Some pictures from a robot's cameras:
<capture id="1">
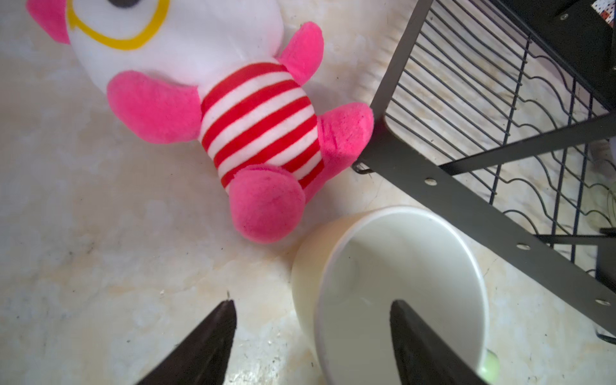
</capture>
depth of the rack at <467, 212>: 6.8 inches
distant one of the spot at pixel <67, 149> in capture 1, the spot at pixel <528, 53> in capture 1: the spot at pixel <528, 53> in capture 1
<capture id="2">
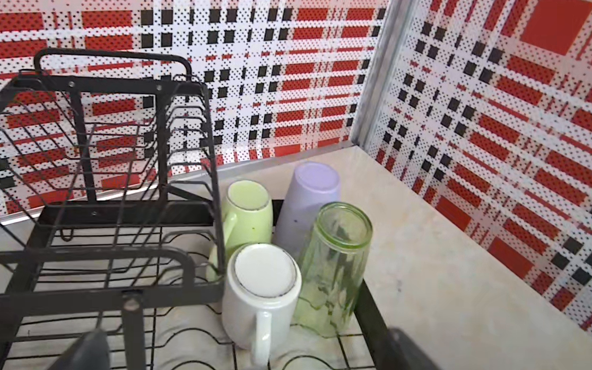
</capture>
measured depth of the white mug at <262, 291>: 15.2 inches
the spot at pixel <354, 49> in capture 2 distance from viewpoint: 29.8 inches
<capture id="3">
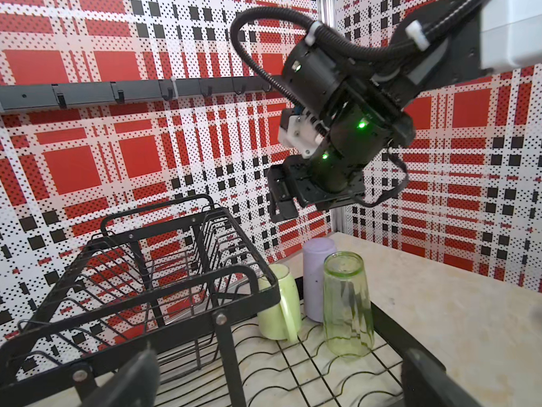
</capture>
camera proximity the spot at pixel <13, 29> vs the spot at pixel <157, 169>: the spot at pixel <13, 29>
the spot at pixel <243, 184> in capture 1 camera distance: 4.3 inches
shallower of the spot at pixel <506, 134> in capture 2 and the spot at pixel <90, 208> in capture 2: the spot at pixel <90, 208> in capture 2
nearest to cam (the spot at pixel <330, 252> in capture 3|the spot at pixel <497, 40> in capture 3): the spot at pixel <497, 40> in capture 3
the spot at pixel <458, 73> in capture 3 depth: 8.0 inches
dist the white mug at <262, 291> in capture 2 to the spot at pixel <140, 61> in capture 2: 14.7 inches
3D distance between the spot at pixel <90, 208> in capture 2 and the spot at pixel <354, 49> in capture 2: 22.9 inches
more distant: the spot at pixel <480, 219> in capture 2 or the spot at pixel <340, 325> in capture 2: the spot at pixel <480, 219> in capture 2
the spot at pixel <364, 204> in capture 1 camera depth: 7.9 inches
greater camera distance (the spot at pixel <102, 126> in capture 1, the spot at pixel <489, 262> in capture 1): the spot at pixel <489, 262> in capture 1
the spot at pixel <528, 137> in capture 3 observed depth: 20.3 inches
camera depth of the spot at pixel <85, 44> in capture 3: 18.4 inches
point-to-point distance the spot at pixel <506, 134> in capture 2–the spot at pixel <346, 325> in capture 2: 17.0 inches
